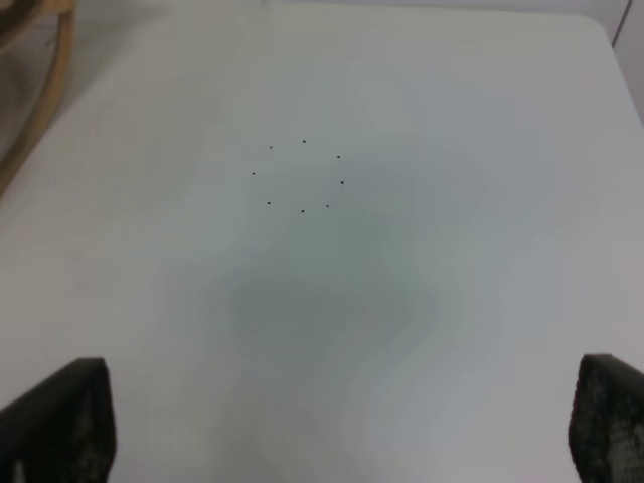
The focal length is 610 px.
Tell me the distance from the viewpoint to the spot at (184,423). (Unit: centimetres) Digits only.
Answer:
38.4
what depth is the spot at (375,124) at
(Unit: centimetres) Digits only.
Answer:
57.3
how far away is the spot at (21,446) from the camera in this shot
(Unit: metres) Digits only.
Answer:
0.096
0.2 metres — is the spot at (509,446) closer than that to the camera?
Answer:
no
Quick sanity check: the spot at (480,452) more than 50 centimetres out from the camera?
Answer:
no
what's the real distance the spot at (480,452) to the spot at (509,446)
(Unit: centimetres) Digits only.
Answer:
2.0
